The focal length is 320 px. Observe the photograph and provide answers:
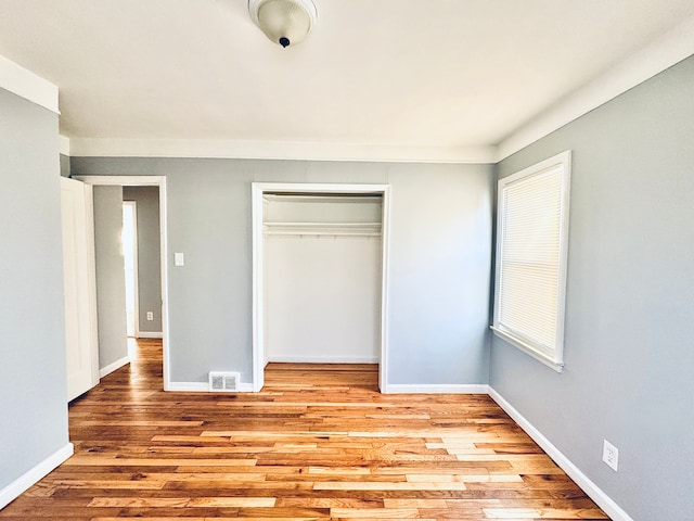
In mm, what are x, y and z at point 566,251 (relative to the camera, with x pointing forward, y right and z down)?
(2084, 1420, -60)

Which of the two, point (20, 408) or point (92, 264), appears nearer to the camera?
point (20, 408)

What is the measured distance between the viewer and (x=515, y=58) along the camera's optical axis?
1.63 metres

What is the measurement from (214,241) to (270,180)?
782 millimetres

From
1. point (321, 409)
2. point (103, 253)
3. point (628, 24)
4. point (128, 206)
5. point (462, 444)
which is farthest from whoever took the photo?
point (128, 206)

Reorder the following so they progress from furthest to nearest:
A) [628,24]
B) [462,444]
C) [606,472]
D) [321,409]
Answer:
1. [321,409]
2. [462,444]
3. [606,472]
4. [628,24]

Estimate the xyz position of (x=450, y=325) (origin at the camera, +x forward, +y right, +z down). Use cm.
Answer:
(313, 101, 63)

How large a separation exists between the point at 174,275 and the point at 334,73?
2332 mm

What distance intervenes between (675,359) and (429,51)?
1790mm

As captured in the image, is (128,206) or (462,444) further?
(128,206)

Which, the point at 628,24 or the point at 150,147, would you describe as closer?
the point at 628,24

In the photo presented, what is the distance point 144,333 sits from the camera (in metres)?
5.05

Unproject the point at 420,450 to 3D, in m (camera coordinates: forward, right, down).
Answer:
(2.26, 0.51, 1.34)

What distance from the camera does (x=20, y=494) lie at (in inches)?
71.7

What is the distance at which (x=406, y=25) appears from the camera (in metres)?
1.39

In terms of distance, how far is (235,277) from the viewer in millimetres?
3064

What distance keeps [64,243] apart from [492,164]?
3.89 meters

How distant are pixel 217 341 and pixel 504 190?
3017mm

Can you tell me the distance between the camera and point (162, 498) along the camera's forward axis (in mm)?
1812

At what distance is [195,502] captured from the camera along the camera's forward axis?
1.79 meters

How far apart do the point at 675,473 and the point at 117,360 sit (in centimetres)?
473

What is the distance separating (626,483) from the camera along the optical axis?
64.5 inches

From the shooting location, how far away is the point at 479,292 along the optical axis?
10.2 feet
